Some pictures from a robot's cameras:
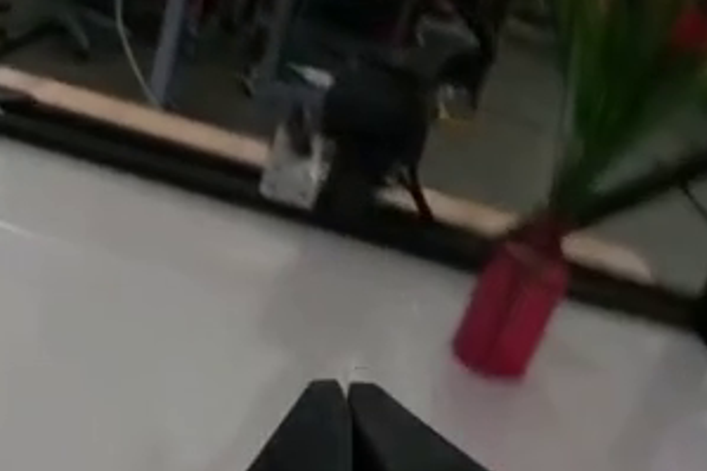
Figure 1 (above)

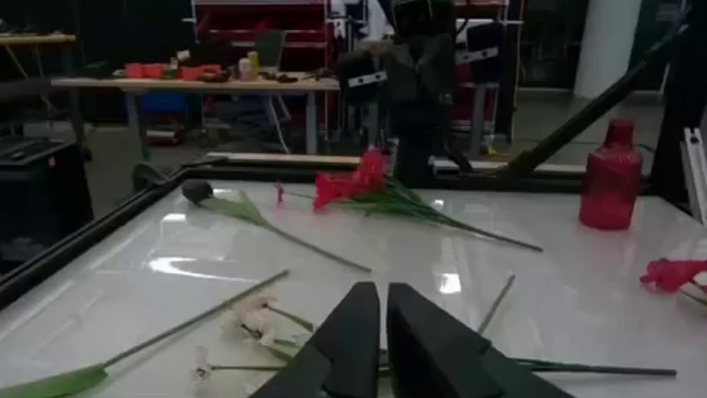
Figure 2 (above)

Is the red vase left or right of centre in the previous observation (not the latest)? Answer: Right.
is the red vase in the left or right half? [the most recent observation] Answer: Right.
